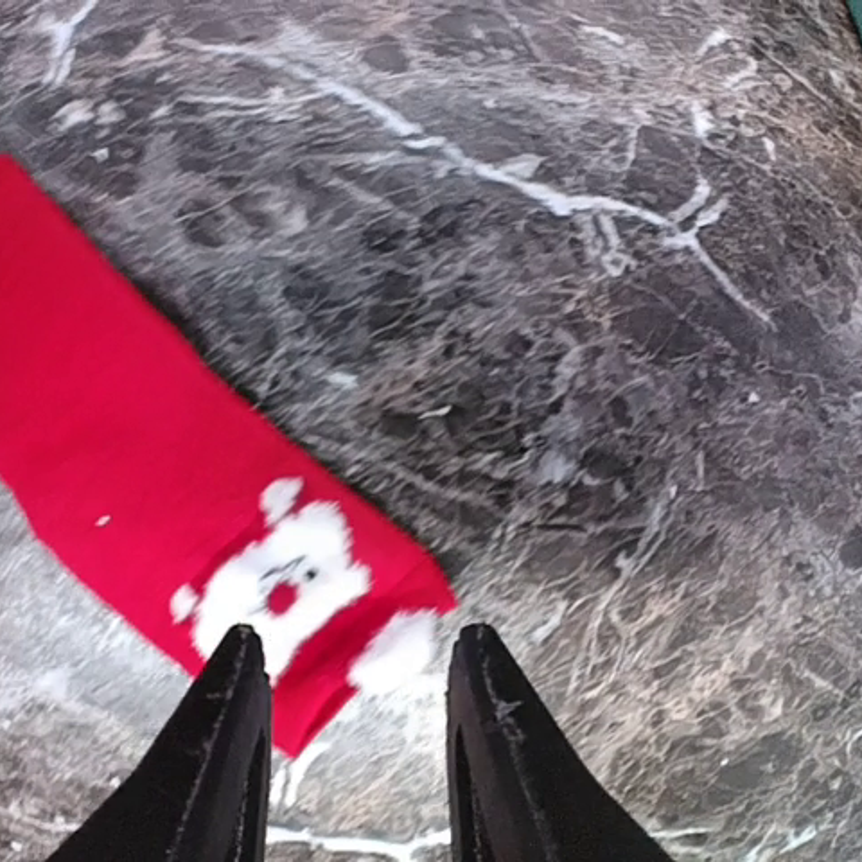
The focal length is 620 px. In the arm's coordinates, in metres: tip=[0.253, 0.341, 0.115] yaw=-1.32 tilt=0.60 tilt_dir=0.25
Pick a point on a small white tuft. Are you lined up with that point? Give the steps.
Small white tuft: at (401, 650)
Going straight down, the gripper lands at: (363, 534)
Gap right in the image ≈ 0.011 m
Gap up in the image ≈ -0.037 m
Image right, in the arm's axes = (cos(yaw), sin(yaw)) = (cos(-1.32), sin(-1.32)) = (0.248, -0.969)
Image up, in the arm's axes = (-sin(yaw), cos(yaw)) = (0.969, 0.248)
Move = gap right × image right + gap up × image up = 0.011 × (0.248, -0.969) + (-0.037) × (0.969, 0.248) = (-0.033, -0.020) m
Target = tip + move = (0.253, 0.341) + (-0.033, -0.020) = (0.220, 0.321) m
Length of the move = √((-0.033)² + (-0.020)²) = 0.039 m
Lined up (within 0.02 m)? 0.039 ≥ 0.02, so no
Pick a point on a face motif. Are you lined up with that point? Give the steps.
Face motif: at (293, 579)
Going straight down, the gripper lands at: (363, 534)
Gap right in the image ≈ -0.020 m
Gap up in the image ≈ -0.013 m
Image right, in the arm's axes = (cos(yaw), sin(yaw)) = (cos(-1.32), sin(-1.32)) = (0.248, -0.969)
Image up, in the arm's axes = (-sin(yaw), cos(yaw)) = (0.969, 0.248)
Move = gap right × image right + gap up × image up = -0.020 × (0.248, -0.969) + (-0.013) × (0.969, 0.248) = (-0.018, 0.016) m
Target = tip + move = (0.253, 0.341) + (-0.018, 0.016) = (0.235, 0.357) m
Length of the move = √((-0.018)² + 0.016²) = 0.024 m
Lined up (within 0.02 m)? 0.024 ≥ 0.02, so no
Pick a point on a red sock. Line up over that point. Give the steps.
Red sock: at (162, 489)
Going straight down, the gripper lands at: (363, 534)
Gap right in the image ≈ -0.060 m
Gap up in the image ≈ 0.012 m
Image right, in the arm's axes = (cos(yaw), sin(yaw)) = (cos(-1.32), sin(-1.32)) = (0.248, -0.969)
Image up, in the arm's axes = (-sin(yaw), cos(yaw)) = (0.969, 0.248)
Move = gap right × image right + gap up × image up = -0.060 × (0.248, -0.969) + 0.012 × (0.969, 0.248) = (-0.003, 0.061) m
Target = tip + move = (0.253, 0.341) + (-0.003, 0.061) = (0.250, 0.402) m
Length of the move = √((-0.003)² + 0.061²) = 0.061 m
Lined up to begin with (within 0.02 m)? 0.061 ≥ 0.02, so no
